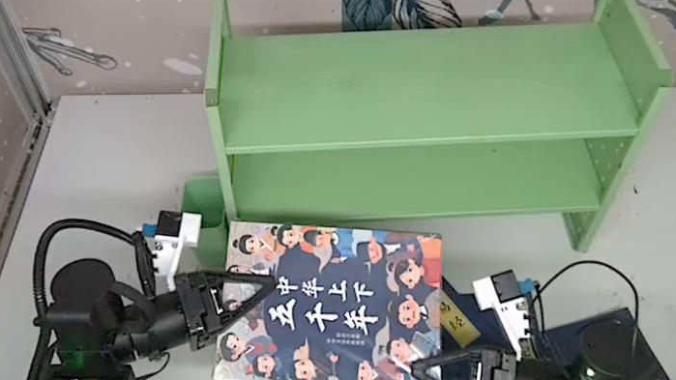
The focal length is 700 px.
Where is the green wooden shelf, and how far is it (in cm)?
(439, 122), 81.7 cm
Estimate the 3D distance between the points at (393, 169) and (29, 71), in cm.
67.5
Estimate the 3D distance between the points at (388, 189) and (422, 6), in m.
0.368
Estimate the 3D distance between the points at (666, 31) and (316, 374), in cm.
84.0
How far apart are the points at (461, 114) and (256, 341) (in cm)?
59.6
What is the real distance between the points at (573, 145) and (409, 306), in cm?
38.8
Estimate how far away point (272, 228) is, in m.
0.772
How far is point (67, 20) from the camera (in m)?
1.144
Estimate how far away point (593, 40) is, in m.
0.925
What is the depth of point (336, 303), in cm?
75.2
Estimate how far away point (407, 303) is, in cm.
76.1
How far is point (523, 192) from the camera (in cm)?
92.6
